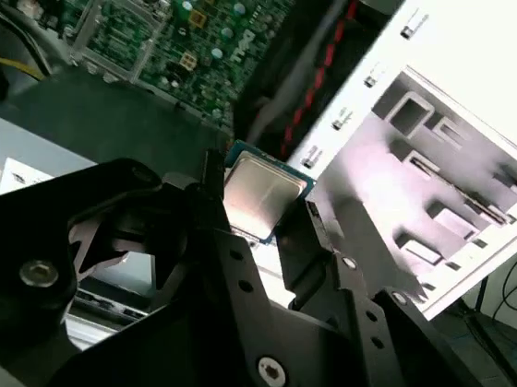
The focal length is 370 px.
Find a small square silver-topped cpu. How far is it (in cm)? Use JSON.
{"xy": [259, 189], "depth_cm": 14.8}
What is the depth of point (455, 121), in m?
0.331
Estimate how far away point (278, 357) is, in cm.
6.7
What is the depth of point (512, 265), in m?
1.380
